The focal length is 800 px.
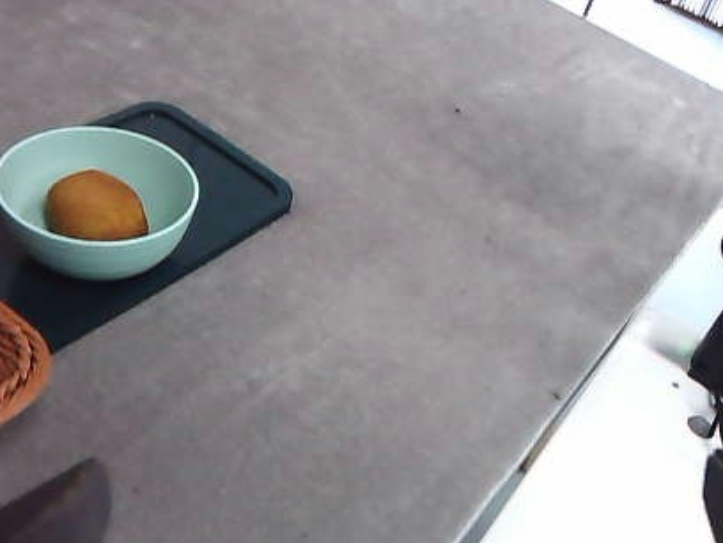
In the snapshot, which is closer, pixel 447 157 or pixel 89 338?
pixel 89 338

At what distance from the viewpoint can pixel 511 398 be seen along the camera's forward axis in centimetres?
54.2

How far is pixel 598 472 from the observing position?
509 millimetres

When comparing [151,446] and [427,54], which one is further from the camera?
[427,54]

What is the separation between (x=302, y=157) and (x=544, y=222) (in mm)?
220

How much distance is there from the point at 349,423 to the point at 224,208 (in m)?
0.212

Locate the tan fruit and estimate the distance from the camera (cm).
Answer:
(98,204), 52.5 cm

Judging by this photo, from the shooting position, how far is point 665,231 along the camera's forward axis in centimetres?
73.6

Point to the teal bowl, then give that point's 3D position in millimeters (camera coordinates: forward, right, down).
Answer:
(116, 256), at (514, -153, -9)

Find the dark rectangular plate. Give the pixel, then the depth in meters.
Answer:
[234,183], 0.646 meters

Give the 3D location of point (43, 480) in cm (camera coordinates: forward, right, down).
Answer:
(43.2, -16.6, 10.9)

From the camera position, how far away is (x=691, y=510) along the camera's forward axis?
0.501 meters

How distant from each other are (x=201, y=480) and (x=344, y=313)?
6.52 inches

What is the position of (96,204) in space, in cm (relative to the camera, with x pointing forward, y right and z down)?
(52.5, -16.8, -4.2)

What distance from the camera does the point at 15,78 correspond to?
691 millimetres

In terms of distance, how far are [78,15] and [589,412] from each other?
594 millimetres

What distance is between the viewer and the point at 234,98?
74.2cm

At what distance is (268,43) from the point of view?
82.9 centimetres

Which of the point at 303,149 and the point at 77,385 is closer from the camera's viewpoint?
the point at 77,385

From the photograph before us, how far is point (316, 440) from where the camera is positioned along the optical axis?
48.3cm
